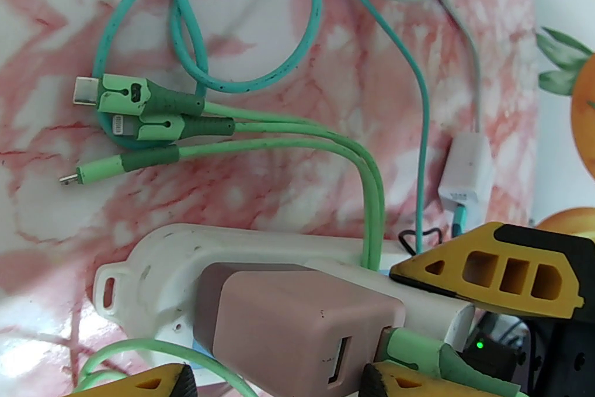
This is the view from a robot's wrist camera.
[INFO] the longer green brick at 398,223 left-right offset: Not in the image.
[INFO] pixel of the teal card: Teal card not visible.
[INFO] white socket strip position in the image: 157,261
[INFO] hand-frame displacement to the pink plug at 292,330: 0.3 in right, 0.8 in up, 0.2 in back.
